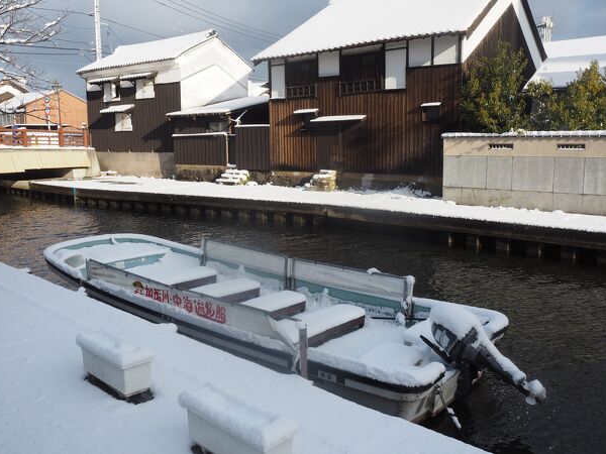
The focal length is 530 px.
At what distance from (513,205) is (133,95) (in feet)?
87.7

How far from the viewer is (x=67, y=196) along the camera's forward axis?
2976 cm

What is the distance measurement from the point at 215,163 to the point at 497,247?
1890cm

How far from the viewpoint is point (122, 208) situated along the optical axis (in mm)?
26914

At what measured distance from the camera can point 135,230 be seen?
852 inches

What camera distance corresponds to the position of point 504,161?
18.8m

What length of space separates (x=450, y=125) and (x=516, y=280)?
35.5 feet

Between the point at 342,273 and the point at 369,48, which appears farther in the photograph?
the point at 369,48

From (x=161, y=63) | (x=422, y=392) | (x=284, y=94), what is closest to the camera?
(x=422, y=392)

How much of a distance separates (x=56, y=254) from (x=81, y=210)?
52.1 feet

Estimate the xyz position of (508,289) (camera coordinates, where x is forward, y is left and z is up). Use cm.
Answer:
(1285, -497, -150)

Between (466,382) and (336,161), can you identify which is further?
(336,161)

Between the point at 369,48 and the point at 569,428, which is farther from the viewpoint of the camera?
the point at 369,48

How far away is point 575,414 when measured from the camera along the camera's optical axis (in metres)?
7.27

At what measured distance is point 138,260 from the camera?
12073 millimetres

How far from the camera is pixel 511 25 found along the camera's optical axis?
2591 centimetres

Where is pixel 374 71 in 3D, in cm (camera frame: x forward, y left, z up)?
(2446, -328, 720)

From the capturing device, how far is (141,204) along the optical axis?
1033 inches

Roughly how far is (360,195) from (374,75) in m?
5.74

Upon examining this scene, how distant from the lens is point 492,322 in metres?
7.63

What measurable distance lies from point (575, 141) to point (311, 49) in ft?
42.9

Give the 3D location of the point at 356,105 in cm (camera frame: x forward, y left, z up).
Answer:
(2516, -251, 578)

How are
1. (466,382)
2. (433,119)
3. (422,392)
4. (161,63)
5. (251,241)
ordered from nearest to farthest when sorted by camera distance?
(422,392) → (466,382) → (251,241) → (433,119) → (161,63)
